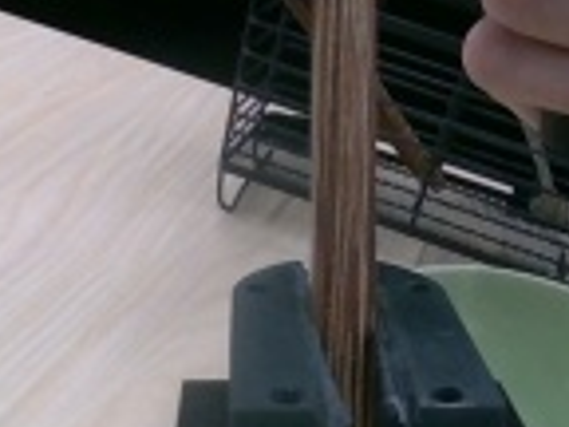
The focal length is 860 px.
Input: What's the distance to the spot at [563, 69] from the camera position? Tell me briefly.
Output: Around 176 mm.
Input: How far away from the viewer does the stick @ [341, 164] sit? Tell me briefly.
Output: 102 mm, roughly.
Input: Are the camera and the spot at [104, 417] more than 100 mm apart? (yes/no)
Output: yes
Input: Range to the spot at [171, 1]? Tell me briefly.
Output: 1217 mm.
Input: Check: the spot at [9, 88] nearer than 1000 mm to camera? (yes/no)
Output: yes
Input: Check whether the distance from the camera to the spot at [243, 168] is below 700 mm. (yes/no)
Output: yes
Input: Looking at this photo, is the spot at [507, 41] or the spot at [175, 45] farther from where the picture was taken? Answer in a sentence.
Output: I'd go with the spot at [175, 45].
Input: Can you estimate how far the spot at [171, 1] is from the spot at [175, 45]? Tell me briefly.
Output: Close to 60 mm.
